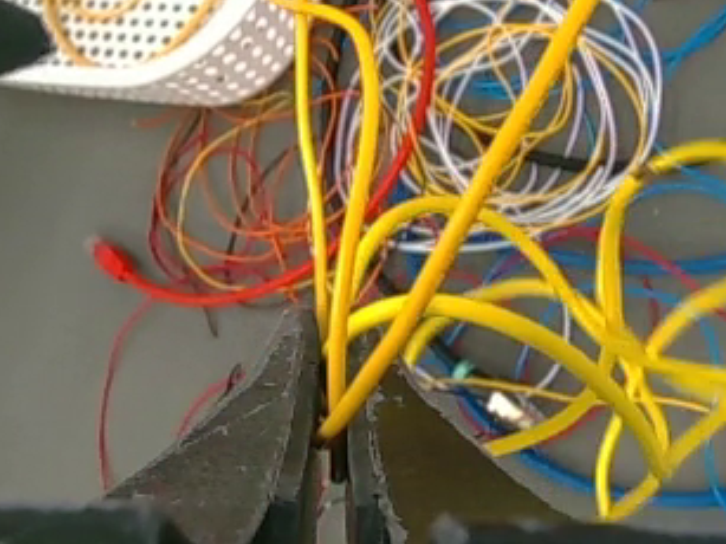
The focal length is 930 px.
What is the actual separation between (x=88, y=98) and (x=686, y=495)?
40.7 centimetres

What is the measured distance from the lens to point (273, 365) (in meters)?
0.118

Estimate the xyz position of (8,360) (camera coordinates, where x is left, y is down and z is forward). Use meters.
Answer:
(0.207, 0.051, 0.542)

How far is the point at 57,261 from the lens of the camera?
1.793ft

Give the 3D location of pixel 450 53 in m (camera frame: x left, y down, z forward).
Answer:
(-0.044, -0.112, 0.466)

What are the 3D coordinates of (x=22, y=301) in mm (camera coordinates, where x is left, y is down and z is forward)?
(202, 17, 549)

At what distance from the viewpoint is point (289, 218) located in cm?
48.8

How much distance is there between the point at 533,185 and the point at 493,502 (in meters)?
0.371

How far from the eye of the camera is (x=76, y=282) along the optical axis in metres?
0.537

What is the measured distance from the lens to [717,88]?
16.37 inches

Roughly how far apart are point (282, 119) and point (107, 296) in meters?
0.141

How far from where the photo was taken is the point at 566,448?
406 millimetres

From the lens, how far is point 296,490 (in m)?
0.083

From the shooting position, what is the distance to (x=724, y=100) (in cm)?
41.3

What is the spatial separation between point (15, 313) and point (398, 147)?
0.850 feet

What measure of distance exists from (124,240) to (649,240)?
289mm

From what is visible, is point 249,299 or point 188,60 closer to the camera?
point 188,60

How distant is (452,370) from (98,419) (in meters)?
0.206

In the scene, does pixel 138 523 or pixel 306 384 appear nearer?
pixel 138 523

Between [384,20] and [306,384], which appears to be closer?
[306,384]

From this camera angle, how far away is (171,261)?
513mm

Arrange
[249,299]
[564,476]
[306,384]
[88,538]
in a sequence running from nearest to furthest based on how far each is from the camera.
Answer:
[88,538] < [306,384] < [564,476] < [249,299]

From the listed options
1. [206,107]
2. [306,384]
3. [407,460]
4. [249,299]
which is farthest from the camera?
[206,107]
